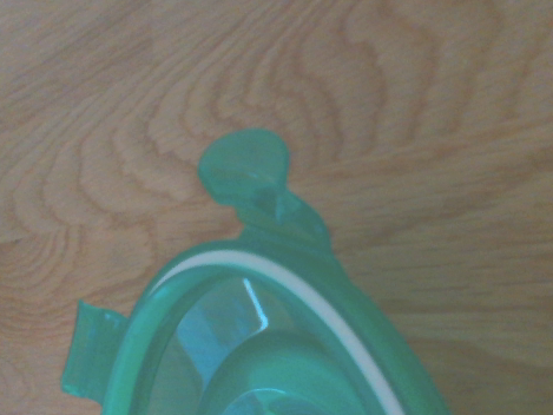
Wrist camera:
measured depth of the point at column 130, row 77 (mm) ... 269
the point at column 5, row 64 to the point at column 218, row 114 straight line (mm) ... 188
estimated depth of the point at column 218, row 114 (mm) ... 226
